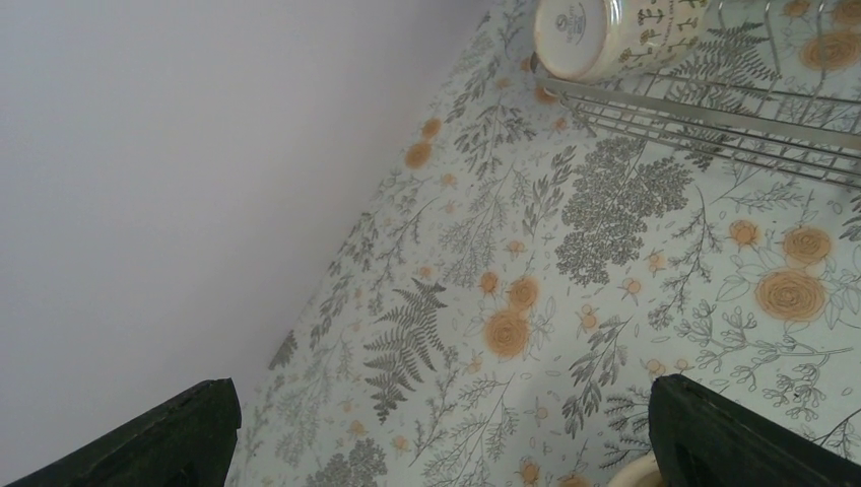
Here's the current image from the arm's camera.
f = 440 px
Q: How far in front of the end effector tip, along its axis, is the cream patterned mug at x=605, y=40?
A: Approx. 27.2 centimeters.
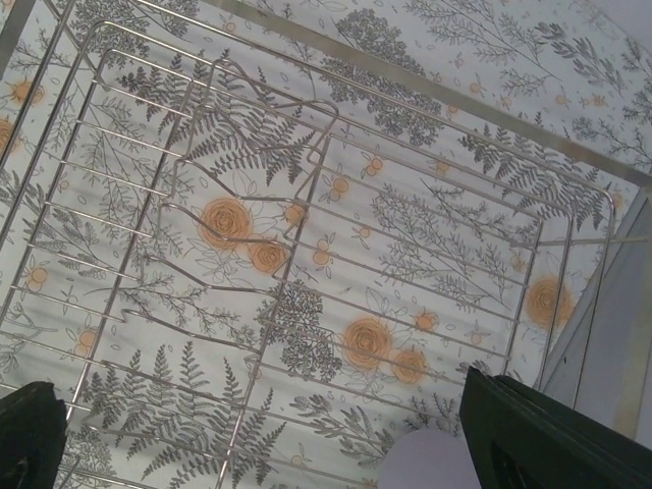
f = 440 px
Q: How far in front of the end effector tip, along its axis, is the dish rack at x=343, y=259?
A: Approx. 24.3 centimeters.
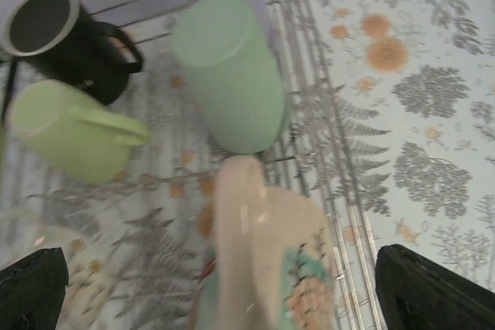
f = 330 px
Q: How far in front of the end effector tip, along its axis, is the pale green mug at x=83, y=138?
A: Approx. 20.3 centimeters.
